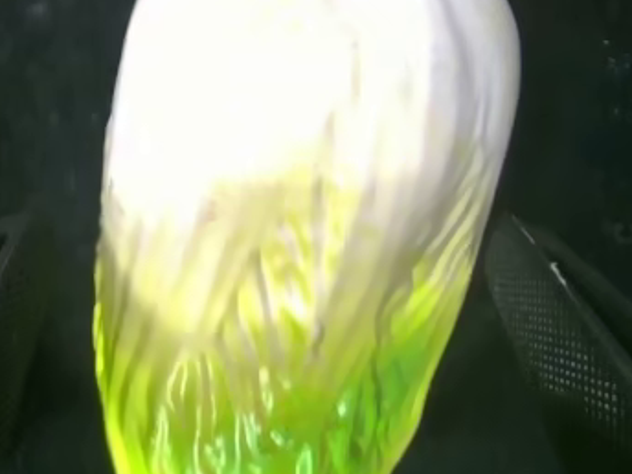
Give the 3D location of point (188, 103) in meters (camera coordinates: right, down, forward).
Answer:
(-0.023, -0.024, 0.104)

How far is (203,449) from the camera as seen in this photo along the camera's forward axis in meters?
0.123

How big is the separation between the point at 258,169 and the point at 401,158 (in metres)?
0.024

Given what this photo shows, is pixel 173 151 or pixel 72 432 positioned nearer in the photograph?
pixel 173 151

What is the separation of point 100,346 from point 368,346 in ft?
0.191

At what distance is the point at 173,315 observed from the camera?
0.376ft

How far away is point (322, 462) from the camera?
126 mm

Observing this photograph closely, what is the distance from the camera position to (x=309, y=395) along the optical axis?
0.119 metres

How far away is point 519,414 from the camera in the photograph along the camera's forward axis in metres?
0.201

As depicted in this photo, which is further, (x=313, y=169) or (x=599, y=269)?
(x=599, y=269)

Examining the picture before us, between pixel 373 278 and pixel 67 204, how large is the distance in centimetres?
9.8

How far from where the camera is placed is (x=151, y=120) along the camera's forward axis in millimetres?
107

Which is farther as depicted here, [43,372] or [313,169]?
[43,372]

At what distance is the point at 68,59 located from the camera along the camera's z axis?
0.150 meters

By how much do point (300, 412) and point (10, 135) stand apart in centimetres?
10.9

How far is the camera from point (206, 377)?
0.384 ft

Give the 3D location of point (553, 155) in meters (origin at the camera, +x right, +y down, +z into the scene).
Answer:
(0.062, -0.022, 0.170)

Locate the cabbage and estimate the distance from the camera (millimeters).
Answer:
[305,289], 111 millimeters
